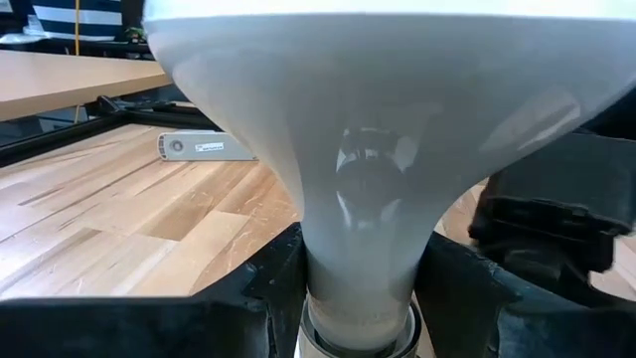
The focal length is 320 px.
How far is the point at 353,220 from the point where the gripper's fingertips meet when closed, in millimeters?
42

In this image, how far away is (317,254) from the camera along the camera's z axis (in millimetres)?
82

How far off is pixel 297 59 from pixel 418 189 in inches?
1.32

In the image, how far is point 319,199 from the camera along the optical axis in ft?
0.23

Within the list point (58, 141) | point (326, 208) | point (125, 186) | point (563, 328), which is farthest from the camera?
point (58, 141)

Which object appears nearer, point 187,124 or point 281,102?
point 281,102

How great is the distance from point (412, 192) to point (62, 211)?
365mm

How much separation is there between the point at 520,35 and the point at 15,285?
0.31 meters

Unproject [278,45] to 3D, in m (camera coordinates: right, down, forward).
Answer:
(-0.006, -0.021, 0.049)

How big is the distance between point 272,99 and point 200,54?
1.5 centimetres

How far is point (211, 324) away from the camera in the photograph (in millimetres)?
38

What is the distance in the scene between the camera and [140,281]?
0.746 ft

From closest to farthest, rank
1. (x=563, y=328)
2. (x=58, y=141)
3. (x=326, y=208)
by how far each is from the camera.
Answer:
(x=563, y=328), (x=326, y=208), (x=58, y=141)

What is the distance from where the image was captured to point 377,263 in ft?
0.25

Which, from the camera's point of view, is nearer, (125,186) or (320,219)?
(320,219)

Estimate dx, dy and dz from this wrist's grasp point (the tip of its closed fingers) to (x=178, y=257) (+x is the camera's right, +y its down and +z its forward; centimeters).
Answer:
(-12.3, 4.1, 14.4)

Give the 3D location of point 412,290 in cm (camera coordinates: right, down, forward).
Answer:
(2.7, 3.2, 9.4)

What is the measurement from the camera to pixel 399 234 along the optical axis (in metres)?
0.07

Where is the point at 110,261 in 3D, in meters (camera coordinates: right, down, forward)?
(-0.163, 0.062, 0.247)

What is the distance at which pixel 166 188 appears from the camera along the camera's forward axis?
35.7 cm

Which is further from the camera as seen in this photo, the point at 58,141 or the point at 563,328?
the point at 58,141

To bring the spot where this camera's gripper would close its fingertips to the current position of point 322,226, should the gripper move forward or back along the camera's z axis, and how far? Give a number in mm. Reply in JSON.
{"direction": "back", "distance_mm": 35}

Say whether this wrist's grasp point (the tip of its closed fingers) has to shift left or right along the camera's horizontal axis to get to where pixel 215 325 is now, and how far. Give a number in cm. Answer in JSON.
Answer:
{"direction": "left", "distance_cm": 2.3}

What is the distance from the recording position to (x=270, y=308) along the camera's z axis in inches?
2.41

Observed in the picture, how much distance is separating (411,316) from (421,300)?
1.9cm

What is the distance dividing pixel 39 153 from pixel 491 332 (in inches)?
21.61

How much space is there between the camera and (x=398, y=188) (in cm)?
6.3
